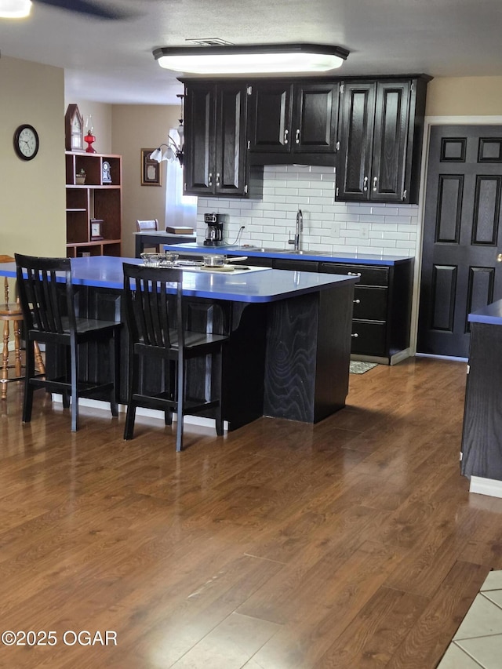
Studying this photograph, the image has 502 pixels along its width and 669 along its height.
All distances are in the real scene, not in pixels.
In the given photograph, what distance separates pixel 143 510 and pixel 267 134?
14.9 feet

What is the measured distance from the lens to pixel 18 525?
3.27m

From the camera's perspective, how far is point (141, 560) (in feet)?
9.85

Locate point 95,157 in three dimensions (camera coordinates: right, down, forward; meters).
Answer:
(-1.96, -2.23, 10.12)

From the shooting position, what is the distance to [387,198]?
6.84 metres

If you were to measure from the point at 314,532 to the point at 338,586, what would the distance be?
0.47 meters

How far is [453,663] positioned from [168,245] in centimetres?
565

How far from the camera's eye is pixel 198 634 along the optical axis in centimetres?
250

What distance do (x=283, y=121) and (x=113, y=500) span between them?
447 centimetres

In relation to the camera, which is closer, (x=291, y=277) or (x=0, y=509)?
(x=0, y=509)

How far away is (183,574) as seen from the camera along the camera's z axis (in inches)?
114

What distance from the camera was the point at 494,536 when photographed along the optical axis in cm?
335

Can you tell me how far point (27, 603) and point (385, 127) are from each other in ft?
17.2

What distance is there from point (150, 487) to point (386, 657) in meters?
1.62

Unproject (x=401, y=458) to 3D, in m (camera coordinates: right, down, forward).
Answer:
(0.81, 0.67, 4.34)

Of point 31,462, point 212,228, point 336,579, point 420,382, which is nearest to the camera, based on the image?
point 336,579

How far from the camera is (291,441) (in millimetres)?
4582

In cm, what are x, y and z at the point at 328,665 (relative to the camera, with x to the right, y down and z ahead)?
(23, 97, 236)

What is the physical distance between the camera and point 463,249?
6957 millimetres

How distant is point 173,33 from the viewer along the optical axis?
528 centimetres

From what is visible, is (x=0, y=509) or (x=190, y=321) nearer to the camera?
(x=0, y=509)

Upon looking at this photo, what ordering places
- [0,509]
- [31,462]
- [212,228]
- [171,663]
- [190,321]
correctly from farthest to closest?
[212,228] → [190,321] → [31,462] → [0,509] → [171,663]

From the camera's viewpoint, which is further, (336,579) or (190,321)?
(190,321)
